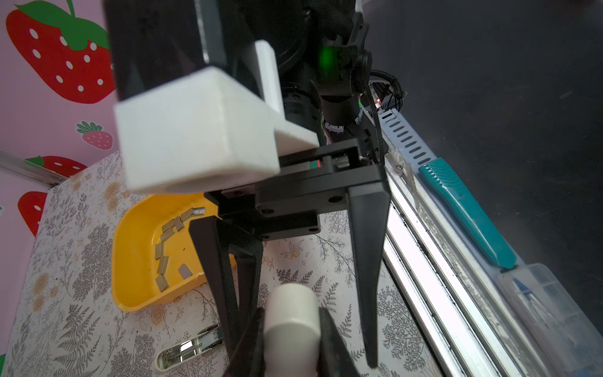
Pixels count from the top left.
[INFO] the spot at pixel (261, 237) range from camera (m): 0.166
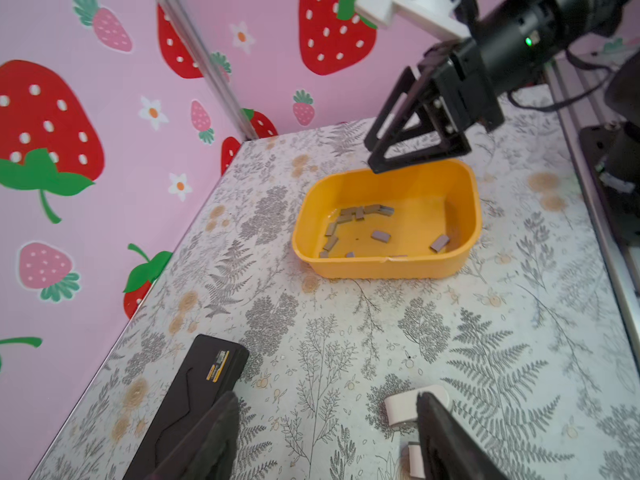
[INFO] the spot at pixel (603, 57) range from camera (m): 0.462
